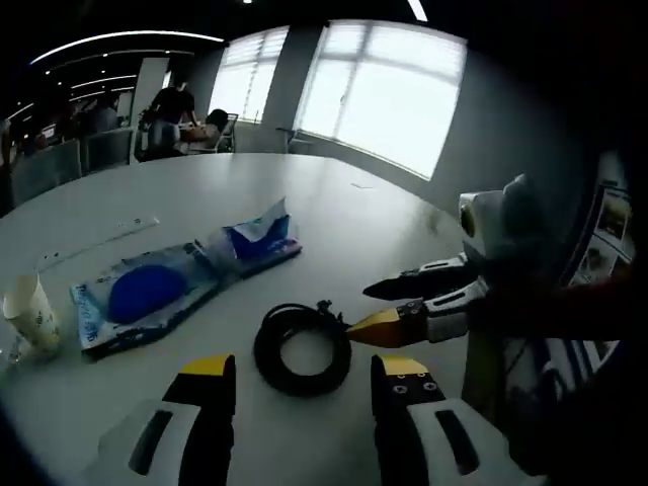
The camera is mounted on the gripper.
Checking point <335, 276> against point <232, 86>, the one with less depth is point <335, 276>.
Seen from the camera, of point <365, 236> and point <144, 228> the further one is point <365, 236>.
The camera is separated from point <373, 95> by 1723 millimeters.
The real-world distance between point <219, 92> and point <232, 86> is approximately 415 millimeters.
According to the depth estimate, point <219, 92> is 2863 millimeters from the camera.
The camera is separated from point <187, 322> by 202 millimeters.
